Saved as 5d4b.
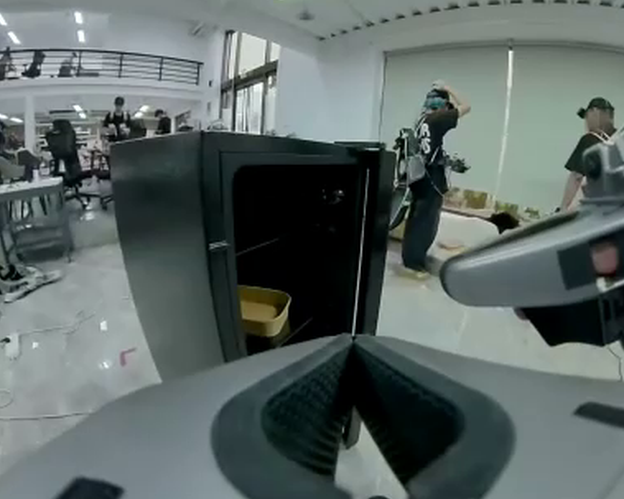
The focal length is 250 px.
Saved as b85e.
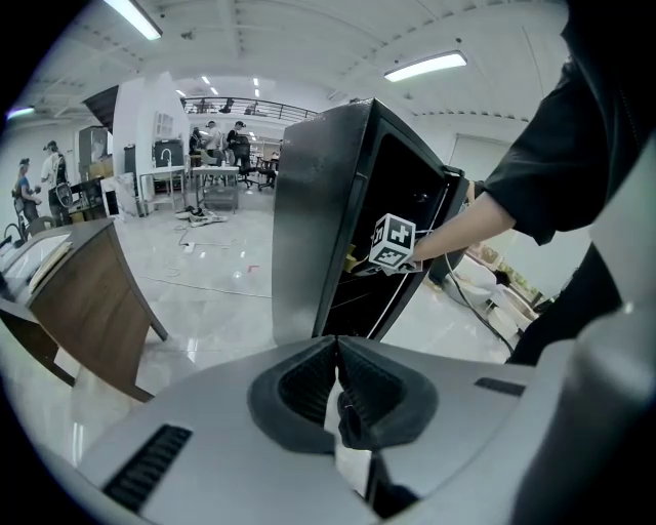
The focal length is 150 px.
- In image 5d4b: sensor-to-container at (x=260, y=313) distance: 574 millimeters
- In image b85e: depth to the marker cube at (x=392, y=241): 270 millimeters
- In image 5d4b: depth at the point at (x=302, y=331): 565 millimeters
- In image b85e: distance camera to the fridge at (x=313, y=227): 295 millimeters
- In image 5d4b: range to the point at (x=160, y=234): 293 millimeters
